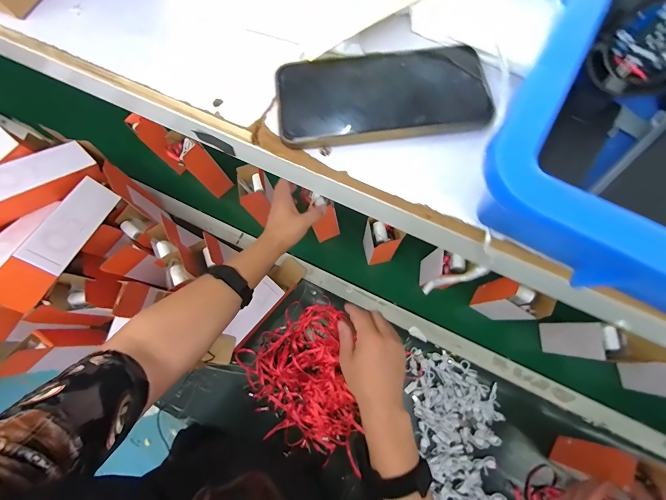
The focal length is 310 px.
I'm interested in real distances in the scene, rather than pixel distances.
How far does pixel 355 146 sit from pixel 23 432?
33.7cm

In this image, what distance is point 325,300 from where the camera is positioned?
745 millimetres

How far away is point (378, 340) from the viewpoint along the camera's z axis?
0.41 meters

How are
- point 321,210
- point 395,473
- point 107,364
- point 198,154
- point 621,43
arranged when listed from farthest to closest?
point 198,154 → point 321,210 → point 395,473 → point 107,364 → point 621,43

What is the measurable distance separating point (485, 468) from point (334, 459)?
1.020 ft

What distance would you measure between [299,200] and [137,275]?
0.36m

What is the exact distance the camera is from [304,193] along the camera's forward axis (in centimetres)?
63.4

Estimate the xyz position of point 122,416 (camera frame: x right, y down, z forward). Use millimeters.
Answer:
(-204, 162, 299)

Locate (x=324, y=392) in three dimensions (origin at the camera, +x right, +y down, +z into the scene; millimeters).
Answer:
(-19, 307, 667)

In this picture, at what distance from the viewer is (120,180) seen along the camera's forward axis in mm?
654

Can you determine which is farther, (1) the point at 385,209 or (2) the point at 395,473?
(2) the point at 395,473

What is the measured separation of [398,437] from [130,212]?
63.1cm

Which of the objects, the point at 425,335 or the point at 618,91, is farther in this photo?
the point at 425,335

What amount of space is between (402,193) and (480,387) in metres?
0.63

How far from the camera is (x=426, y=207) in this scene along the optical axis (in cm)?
22.2

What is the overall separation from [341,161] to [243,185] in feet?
1.58

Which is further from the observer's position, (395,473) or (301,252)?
(301,252)

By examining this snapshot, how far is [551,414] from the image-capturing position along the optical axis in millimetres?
708

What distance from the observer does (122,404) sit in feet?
0.99

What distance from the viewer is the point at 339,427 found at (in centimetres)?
66.3

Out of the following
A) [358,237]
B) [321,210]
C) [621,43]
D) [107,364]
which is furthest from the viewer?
[358,237]

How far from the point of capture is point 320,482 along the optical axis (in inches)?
24.98

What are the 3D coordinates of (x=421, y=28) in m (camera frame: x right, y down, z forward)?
(0.074, -0.184, 0.256)
